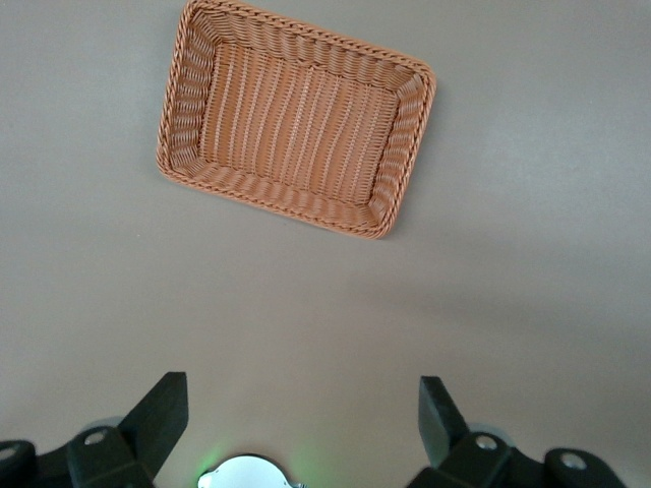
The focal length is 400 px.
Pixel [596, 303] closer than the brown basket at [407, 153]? No
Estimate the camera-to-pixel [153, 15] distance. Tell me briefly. I'd estimate 557 mm.
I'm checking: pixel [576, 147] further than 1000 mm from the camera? No
